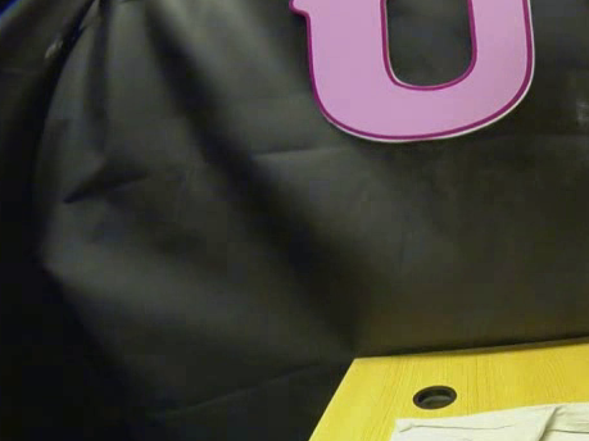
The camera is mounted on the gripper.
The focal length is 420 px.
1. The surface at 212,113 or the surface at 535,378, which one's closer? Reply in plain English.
Out of the surface at 535,378 and the surface at 212,113, closest to the camera is the surface at 535,378.
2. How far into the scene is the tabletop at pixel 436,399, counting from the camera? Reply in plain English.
The distance from the camera to the tabletop at pixel 436,399 is 0.406 meters.
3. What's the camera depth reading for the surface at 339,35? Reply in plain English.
The depth at the surface at 339,35 is 0.473 meters.
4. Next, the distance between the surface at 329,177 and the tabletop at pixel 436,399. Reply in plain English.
The segment joining the surface at 329,177 and the tabletop at pixel 436,399 has a length of 0.333 meters.
